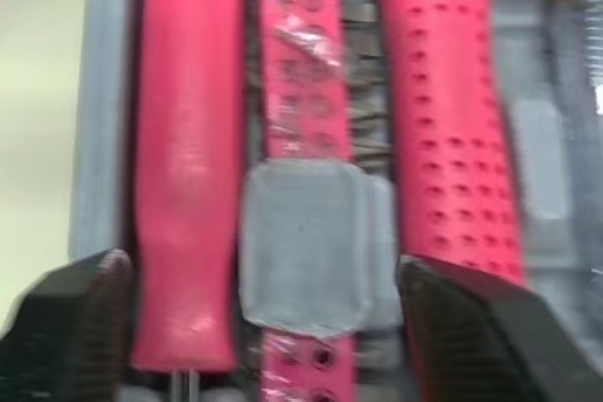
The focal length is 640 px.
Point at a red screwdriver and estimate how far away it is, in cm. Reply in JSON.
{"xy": [186, 152], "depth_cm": 12.2}
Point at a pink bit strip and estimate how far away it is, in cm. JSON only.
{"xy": [300, 152], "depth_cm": 12.2}
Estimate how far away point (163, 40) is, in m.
0.128
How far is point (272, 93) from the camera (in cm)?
12.6
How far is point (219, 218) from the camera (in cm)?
11.8
